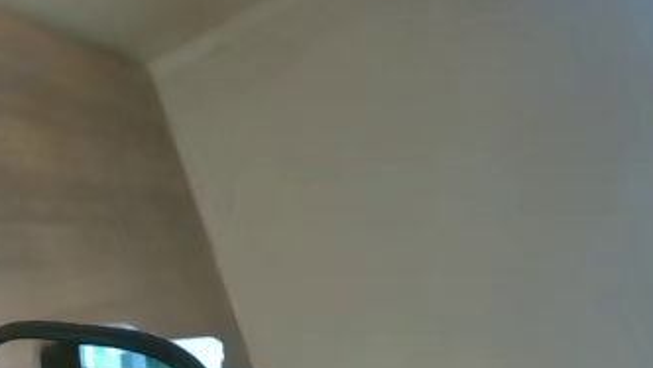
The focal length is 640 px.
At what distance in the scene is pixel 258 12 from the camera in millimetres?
915

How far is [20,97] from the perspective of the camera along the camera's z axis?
2.079ft

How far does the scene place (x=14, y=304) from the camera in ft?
1.692

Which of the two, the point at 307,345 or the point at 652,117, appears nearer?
the point at 652,117

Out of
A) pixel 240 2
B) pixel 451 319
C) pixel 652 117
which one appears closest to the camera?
pixel 652 117

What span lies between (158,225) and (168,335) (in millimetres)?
151

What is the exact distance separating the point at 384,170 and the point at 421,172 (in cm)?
4.8

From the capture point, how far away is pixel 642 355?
758 millimetres

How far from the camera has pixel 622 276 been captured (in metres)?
0.766

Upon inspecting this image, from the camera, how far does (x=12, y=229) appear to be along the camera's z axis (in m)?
0.549

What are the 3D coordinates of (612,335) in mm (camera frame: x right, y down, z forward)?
(324, 175, 766)

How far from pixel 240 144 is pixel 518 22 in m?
0.389

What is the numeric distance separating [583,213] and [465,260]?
14.3cm

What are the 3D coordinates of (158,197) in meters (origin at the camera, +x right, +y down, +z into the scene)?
(-0.225, 0.018, 0.828)

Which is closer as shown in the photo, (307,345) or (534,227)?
(534,227)

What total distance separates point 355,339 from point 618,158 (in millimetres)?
382

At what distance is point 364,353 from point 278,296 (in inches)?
5.57

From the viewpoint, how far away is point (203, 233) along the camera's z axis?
917mm

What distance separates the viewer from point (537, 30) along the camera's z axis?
0.807 meters

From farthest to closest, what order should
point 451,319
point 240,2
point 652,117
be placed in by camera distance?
point 240,2 > point 451,319 > point 652,117

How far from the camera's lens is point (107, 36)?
83.9cm

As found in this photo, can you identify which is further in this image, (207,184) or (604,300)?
(207,184)

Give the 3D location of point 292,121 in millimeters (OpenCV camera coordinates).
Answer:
(-51, -86, 896)
